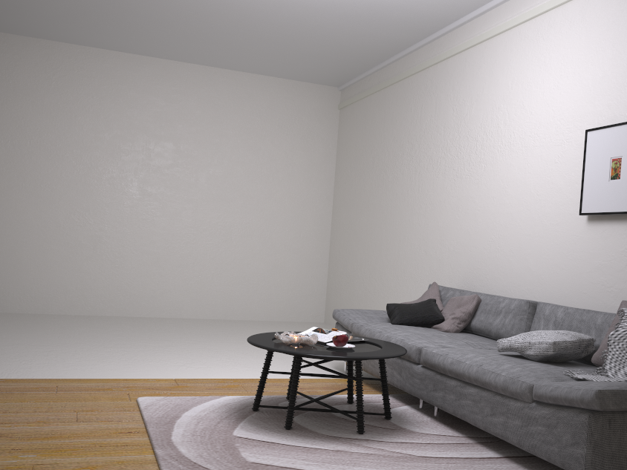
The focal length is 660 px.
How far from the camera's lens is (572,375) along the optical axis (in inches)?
128

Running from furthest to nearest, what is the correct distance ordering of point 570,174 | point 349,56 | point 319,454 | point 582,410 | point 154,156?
point 154,156 → point 349,56 → point 570,174 → point 319,454 → point 582,410

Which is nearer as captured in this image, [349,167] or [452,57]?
[452,57]

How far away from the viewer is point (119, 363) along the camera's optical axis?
5126mm

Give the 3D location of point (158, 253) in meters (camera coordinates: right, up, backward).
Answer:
(-1.93, -0.23, -8.23)

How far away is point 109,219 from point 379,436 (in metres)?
5.50

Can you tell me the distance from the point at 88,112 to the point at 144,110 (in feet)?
2.13

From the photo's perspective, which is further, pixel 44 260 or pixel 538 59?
pixel 44 260

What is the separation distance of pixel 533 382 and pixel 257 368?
8.83 feet

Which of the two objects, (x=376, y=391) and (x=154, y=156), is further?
(x=154, y=156)

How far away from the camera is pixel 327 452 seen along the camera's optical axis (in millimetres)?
3164

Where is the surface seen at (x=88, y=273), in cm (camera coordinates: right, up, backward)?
(-271, -47, -795)

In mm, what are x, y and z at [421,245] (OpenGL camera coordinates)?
(1079, -105, -6559)

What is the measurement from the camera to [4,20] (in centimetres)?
719

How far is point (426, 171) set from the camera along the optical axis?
6.59 meters

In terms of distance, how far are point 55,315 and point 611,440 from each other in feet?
21.7

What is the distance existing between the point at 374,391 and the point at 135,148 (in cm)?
485

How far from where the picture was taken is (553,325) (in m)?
4.13

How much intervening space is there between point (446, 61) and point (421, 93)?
515 millimetres

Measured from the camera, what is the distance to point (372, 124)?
794 cm

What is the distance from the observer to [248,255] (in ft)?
28.2

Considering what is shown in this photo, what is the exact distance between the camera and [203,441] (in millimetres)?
3207

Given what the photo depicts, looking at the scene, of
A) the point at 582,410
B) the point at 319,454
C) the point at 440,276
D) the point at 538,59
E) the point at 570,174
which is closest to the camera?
the point at 582,410
